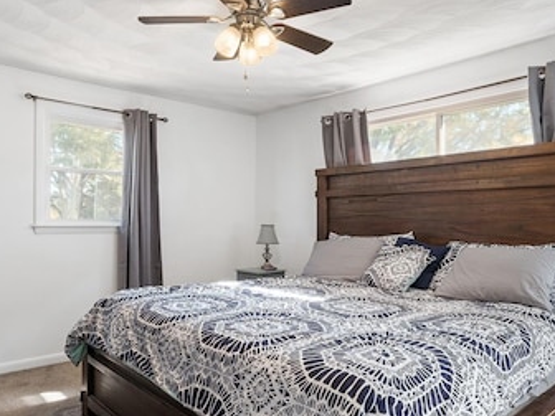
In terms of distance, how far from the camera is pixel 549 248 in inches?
104

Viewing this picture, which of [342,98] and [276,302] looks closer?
[276,302]

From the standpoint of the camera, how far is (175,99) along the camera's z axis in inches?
176

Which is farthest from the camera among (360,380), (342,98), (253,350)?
(342,98)

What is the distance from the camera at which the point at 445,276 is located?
2810 mm

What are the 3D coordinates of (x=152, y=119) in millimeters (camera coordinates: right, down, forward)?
(-1144, -804, 4177)

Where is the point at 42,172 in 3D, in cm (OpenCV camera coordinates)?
(-192, -29, 369)

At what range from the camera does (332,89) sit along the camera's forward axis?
13.8 feet

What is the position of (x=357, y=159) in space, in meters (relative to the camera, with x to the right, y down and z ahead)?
(0.69, -0.42, 3.97)

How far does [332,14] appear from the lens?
8.70ft

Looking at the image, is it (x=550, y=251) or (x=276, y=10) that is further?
(x=550, y=251)

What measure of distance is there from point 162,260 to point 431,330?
3.04 m

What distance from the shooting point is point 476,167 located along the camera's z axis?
318cm

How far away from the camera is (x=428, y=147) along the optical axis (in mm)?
3714

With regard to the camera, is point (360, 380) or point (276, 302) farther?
point (276, 302)

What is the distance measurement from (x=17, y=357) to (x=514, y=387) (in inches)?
137

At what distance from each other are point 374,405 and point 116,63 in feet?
10.1

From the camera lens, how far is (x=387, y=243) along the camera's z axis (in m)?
3.38

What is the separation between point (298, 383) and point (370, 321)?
28.7 inches

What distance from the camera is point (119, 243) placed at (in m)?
4.09

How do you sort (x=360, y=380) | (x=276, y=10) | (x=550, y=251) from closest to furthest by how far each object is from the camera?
(x=360, y=380) → (x=276, y=10) → (x=550, y=251)

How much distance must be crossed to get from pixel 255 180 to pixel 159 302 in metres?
2.93

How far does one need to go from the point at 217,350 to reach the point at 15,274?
2562mm
